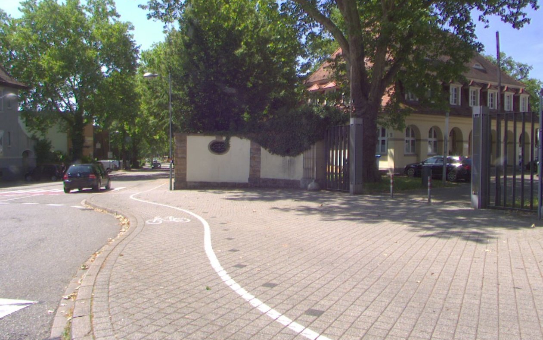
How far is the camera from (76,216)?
11810 millimetres

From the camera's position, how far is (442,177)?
2205cm

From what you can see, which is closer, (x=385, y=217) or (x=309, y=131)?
(x=385, y=217)

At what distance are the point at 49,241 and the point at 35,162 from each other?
131ft

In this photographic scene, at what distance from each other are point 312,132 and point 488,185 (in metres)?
7.89

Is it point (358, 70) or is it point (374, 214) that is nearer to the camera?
point (374, 214)

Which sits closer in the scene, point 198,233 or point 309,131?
point 198,233

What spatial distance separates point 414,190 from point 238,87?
409 inches

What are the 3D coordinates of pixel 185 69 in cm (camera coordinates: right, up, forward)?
(-476, 534, 2325)

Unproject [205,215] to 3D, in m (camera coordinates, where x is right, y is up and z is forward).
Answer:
(-1.76, -1.16, 11.34)

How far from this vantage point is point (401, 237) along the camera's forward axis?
26.5ft

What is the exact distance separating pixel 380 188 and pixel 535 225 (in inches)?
365

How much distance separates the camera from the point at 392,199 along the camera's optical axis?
15.7 meters

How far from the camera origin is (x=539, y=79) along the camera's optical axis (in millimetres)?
49691

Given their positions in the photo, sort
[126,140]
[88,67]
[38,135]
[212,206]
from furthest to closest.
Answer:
[126,140] > [38,135] > [88,67] > [212,206]

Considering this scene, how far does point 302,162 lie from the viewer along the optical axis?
780 inches

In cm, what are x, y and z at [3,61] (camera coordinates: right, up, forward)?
(-2758, 1076, 4312)

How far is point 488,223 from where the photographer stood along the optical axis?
10.1m

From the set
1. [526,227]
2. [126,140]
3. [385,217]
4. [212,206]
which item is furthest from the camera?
[126,140]

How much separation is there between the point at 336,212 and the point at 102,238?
6.30m

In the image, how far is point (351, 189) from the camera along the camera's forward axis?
56.8ft

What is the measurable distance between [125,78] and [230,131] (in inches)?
1043

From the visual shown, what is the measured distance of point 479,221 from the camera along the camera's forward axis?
34.4ft
